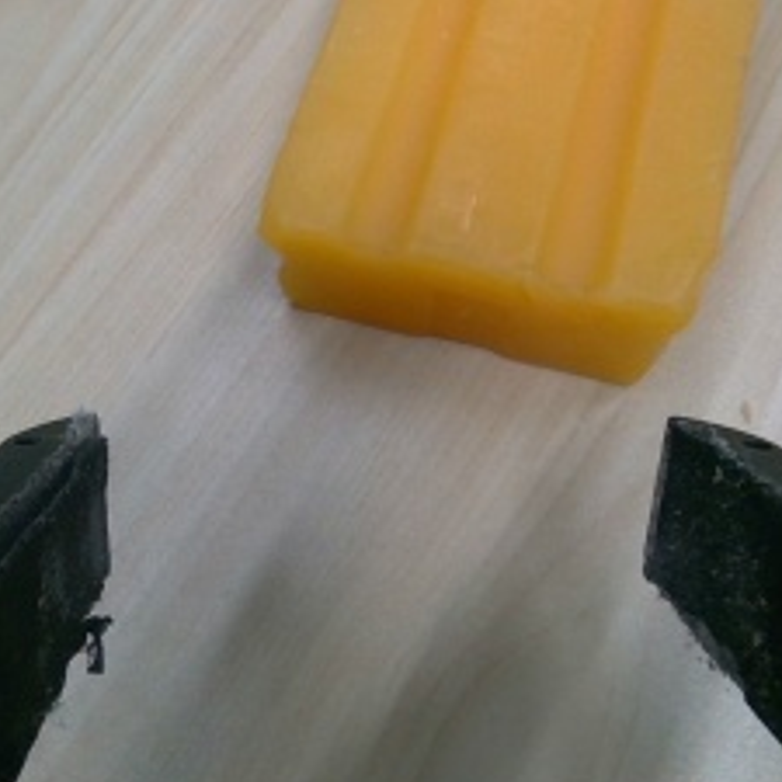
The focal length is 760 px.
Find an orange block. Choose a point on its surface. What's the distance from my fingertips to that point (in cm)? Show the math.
Where the fingertips would meet: pixel (377, 464), depth ≈ 11.4 cm
Orange block: pixel (498, 189), depth ≈ 12.0 cm
Ahead = object depth - fingertip depth = 12.0 - 11.4 = 0.6 cm
Right of the fingertips ≈ 2.0 cm
Down from the fingertips ≈ -4.3 cm
Total distance = √(ahead² + right² + down²) = √(0.6² + 2.0² + (-4.3)²) = 4.8 cm
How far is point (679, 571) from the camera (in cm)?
9.2
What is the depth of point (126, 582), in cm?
13.7
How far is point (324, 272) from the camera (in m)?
0.130
